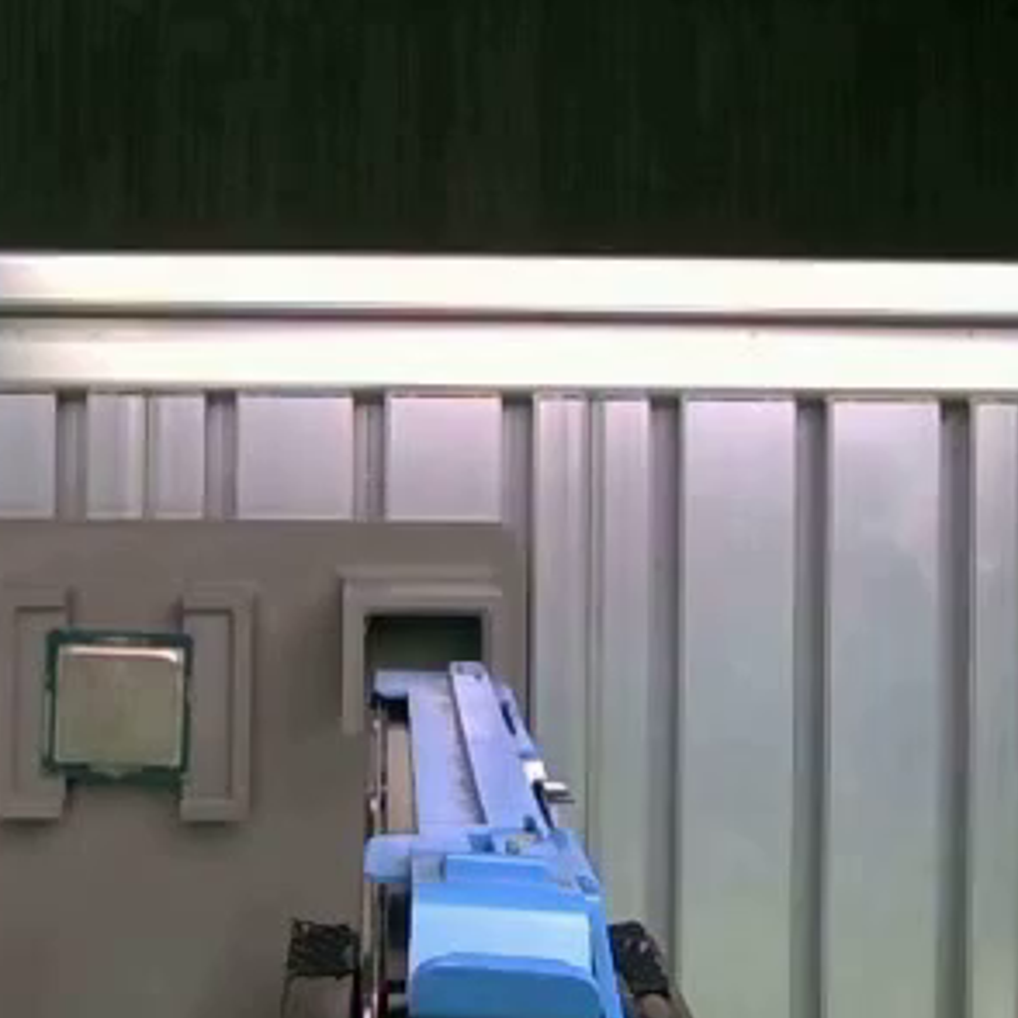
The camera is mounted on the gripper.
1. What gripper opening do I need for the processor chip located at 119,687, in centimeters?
To grasp the processor chip located at 119,687, the gripper must open about 3.6 cm.
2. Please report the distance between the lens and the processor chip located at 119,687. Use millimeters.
The distance between the lens and the processor chip located at 119,687 is 344 mm.
